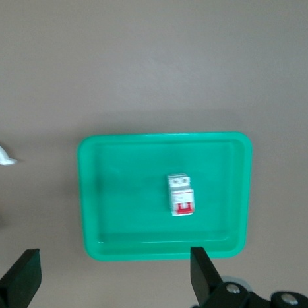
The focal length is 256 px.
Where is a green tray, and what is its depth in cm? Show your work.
Position in the image: (118, 244)
Opposite edges: (80, 198), (249, 194)
Size in pixels = sqrt((249 - 80)**2 + (198 - 194)**2) = 169 px
Actual size ~ 33.4 cm
Depth = focal length * actual size / size in pixels = 256 * 33.4 / 169 = 50.6 cm
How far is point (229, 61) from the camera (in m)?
0.476
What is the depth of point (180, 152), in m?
0.512
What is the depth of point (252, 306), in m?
0.099
